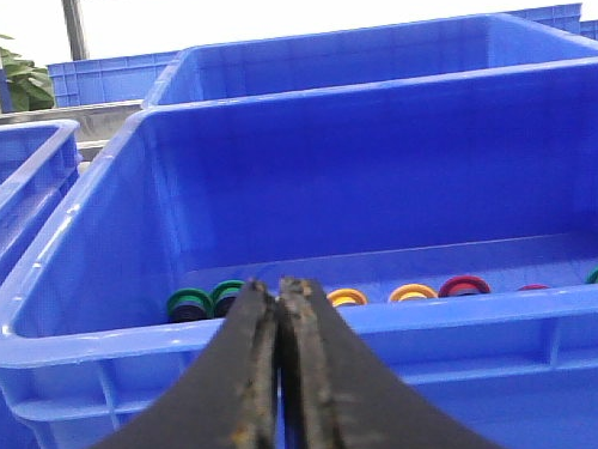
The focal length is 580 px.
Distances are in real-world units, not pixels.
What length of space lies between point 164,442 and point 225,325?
0.038 meters

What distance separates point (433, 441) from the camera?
6.5 cm

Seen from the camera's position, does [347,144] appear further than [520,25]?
No

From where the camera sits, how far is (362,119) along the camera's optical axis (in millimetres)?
494

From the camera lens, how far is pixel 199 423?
6.9 cm

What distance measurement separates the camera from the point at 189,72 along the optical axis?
0.733 meters

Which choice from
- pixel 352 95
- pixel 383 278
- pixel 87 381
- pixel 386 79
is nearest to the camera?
pixel 87 381

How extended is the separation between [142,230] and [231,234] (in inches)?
4.58

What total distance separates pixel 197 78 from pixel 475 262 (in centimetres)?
45.4

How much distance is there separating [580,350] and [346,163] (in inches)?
12.33

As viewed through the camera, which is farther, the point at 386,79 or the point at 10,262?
the point at 386,79

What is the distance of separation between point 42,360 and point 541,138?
1.454 ft

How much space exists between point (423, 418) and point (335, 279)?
45.2cm

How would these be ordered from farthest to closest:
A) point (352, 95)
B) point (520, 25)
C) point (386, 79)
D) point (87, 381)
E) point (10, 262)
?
1. point (386, 79)
2. point (520, 25)
3. point (352, 95)
4. point (10, 262)
5. point (87, 381)

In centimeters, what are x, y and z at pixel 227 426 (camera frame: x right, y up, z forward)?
(-0.8, -2.3, 6.8)

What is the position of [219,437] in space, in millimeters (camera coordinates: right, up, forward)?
(-9, -23, 65)

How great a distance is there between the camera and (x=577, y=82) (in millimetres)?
491

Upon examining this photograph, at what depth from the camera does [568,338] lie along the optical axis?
0.711 ft

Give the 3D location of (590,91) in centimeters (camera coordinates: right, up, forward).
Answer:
(24.1, 11.1, 49.4)

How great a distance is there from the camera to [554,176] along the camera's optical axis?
1.735 ft

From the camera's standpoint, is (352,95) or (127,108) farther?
(127,108)

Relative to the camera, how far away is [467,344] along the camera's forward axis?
21.8 cm

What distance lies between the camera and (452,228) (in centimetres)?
54.7
